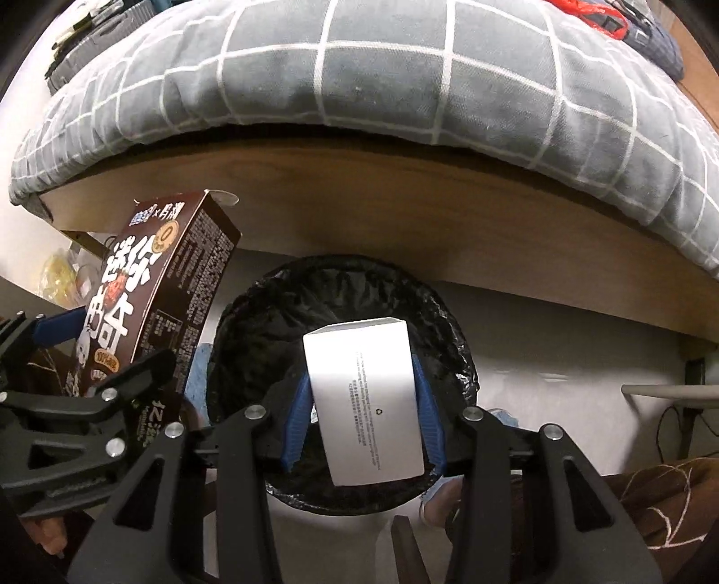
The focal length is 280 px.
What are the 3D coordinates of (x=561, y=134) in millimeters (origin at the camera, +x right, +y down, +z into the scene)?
(83, -68, 81)

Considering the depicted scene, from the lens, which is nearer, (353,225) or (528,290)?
(353,225)

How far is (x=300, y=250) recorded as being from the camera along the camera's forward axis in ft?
0.96

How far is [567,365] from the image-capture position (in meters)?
0.48

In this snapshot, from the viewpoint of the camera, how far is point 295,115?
0.338ft

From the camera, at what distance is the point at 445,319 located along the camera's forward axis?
25.7 centimetres

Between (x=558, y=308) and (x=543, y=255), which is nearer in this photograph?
(x=543, y=255)

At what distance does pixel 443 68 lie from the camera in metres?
0.07

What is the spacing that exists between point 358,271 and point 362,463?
20.7 cm

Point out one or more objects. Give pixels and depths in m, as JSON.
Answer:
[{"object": "white box", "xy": [364, 400], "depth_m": 0.096}, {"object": "grey checked duvet", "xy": [360, 77], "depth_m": 0.083}, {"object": "black-lined trash bin", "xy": [454, 360], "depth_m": 0.256}]

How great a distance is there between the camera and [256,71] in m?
0.08

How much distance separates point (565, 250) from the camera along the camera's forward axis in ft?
0.60

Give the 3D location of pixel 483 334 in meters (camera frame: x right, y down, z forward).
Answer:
(0.233, 0.083, 0.513)

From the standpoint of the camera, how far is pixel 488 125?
89 millimetres

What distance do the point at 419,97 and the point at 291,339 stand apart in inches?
14.58

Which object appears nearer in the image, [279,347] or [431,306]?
[431,306]

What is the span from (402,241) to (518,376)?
42.9cm

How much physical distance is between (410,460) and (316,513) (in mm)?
222
